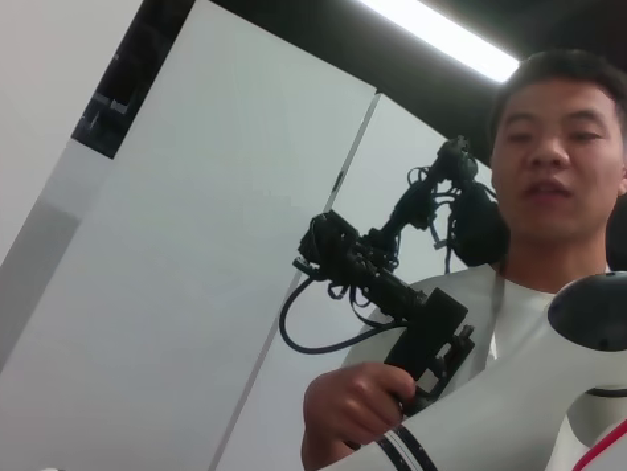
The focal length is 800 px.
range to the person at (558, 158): 0.9 m
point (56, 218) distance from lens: 2.6 m
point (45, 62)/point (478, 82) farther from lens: point (478, 82)
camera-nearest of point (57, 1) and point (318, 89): point (57, 1)
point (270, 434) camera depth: 1.4 m
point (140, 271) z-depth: 1.3 m
